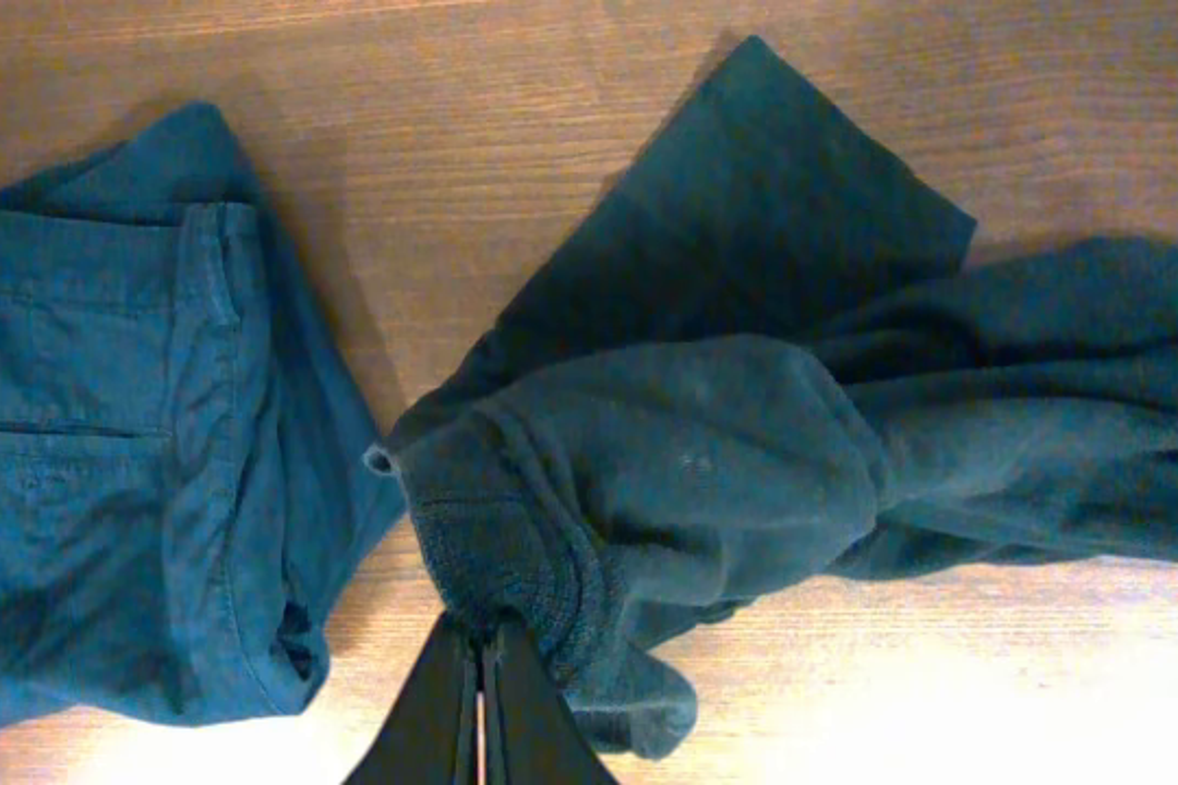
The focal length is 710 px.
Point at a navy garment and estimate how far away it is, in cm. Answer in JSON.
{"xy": [97, 511], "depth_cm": 31.8}
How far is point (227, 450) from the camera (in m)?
0.28
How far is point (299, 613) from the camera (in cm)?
29.2
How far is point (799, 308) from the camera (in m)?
0.30
